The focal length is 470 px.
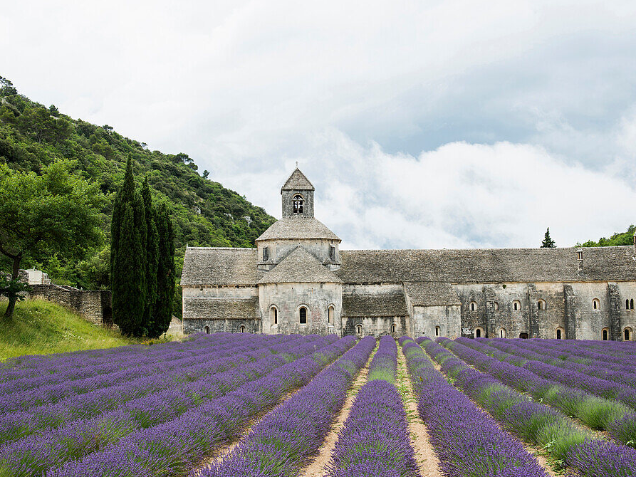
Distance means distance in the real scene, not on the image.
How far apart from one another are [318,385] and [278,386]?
91cm

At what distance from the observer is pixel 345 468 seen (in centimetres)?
497

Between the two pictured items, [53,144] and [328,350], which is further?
[53,144]

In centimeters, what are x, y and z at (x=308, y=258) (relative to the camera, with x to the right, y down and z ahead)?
(-75, 153, 3493)

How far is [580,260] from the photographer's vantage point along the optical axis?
39.9m

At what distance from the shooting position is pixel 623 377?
11.6 metres

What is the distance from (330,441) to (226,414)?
1758 mm

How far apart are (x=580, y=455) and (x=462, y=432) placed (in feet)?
4.61

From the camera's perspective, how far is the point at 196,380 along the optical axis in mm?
11109

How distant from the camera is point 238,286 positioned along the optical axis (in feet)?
122

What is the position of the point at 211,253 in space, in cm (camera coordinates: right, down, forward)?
(-912, 131, 3966)

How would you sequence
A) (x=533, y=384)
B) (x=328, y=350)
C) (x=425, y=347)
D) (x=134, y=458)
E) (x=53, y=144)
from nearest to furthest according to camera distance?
(x=134, y=458), (x=533, y=384), (x=328, y=350), (x=425, y=347), (x=53, y=144)

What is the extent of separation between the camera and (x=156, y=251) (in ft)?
79.2

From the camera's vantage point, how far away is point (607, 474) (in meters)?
4.86

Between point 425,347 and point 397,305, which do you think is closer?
point 425,347

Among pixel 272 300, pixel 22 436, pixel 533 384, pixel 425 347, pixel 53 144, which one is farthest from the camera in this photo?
pixel 53 144

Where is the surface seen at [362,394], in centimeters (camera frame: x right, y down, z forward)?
(91, 318, 957)

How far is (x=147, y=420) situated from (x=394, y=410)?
160 inches

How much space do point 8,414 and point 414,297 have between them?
102 feet

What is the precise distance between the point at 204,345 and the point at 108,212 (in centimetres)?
4767

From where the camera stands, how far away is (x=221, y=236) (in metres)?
72.6

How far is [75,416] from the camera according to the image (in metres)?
7.34

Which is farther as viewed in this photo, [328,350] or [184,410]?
[328,350]
